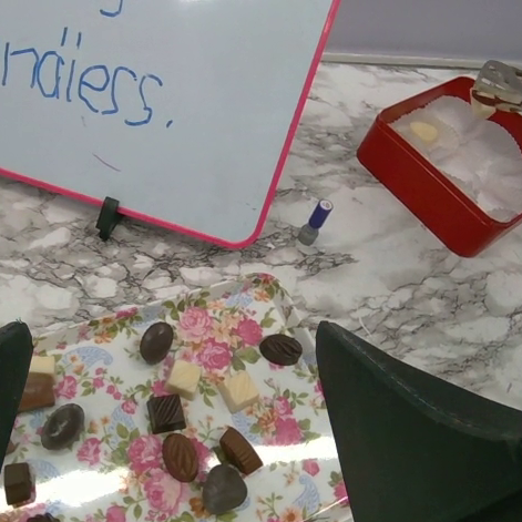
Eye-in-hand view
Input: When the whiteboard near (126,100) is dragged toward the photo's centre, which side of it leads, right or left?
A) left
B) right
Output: B
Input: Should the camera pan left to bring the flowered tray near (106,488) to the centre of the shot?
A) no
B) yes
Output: B
